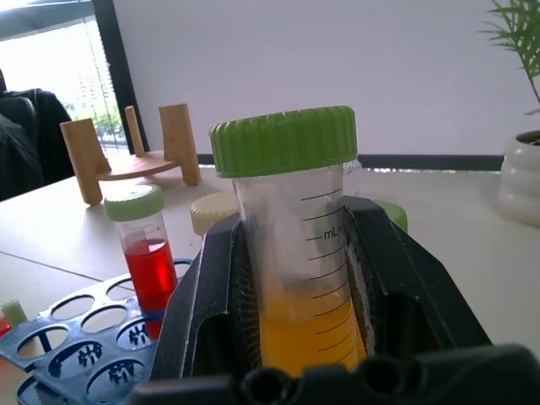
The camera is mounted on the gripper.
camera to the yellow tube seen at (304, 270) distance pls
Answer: About 3.7 inches.
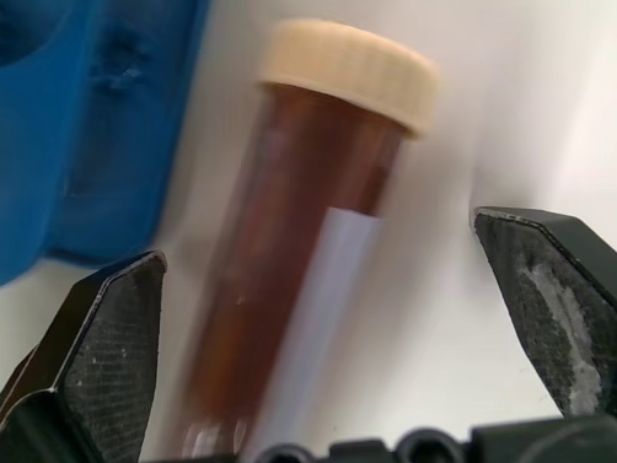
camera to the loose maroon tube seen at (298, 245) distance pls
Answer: About 3.4 inches.
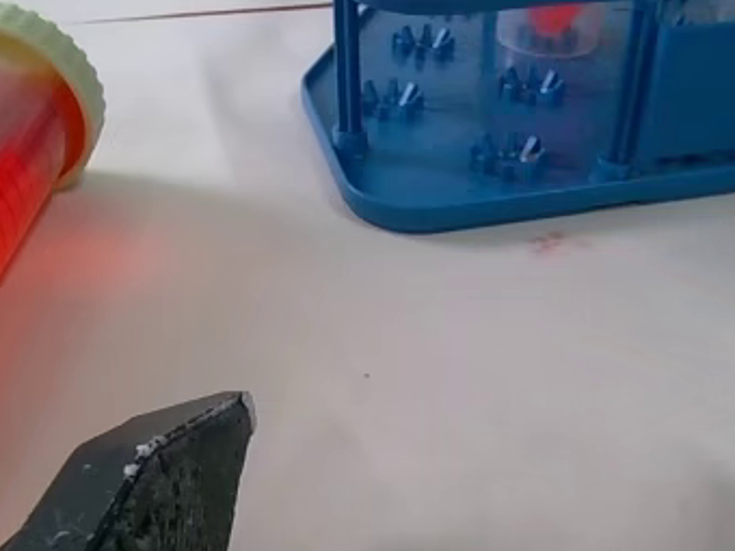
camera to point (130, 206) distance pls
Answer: About 6.9 inches.
